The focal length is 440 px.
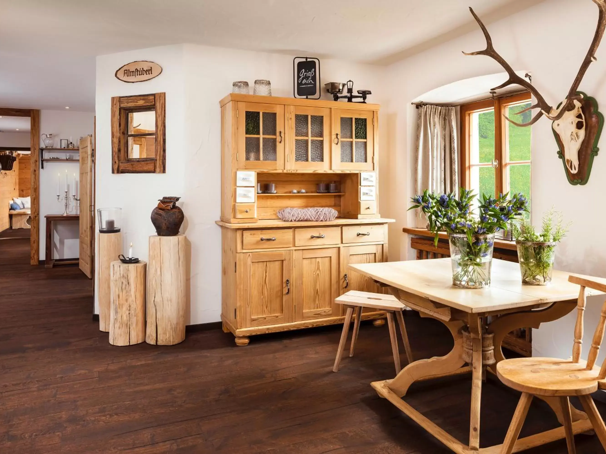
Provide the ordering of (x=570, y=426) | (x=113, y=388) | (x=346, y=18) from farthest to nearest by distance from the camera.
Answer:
1. (x=346, y=18)
2. (x=113, y=388)
3. (x=570, y=426)

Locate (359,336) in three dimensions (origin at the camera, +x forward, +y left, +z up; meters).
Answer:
(3.87, -0.49, -0.96)

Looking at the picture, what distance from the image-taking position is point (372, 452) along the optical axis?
2.16 metres

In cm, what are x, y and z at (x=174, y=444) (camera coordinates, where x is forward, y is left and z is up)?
(220, 64, -108)

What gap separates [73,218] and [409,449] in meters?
6.78

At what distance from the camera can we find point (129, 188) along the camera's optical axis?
161 inches

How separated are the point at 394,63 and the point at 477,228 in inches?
116

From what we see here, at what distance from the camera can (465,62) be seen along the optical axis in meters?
3.70

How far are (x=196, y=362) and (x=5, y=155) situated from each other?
11.7 meters

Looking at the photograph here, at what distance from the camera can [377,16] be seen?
3328mm

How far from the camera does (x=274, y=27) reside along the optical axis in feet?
11.6

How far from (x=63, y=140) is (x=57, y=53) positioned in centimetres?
360

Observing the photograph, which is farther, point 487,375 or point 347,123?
point 347,123

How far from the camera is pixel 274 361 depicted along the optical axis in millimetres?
3300

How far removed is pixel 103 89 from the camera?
13.3ft

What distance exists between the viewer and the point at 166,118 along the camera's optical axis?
3.97 m

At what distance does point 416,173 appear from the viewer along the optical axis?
4.36 meters

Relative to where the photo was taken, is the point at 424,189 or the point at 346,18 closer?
the point at 346,18

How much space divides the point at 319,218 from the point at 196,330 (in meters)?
1.52

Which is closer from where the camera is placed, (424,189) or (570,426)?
(570,426)

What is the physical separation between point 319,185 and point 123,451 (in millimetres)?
2846

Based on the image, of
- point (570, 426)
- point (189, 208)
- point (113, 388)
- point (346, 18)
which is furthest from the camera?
point (189, 208)

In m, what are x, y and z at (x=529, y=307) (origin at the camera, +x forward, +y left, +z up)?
(2.20, -1.11, -0.40)
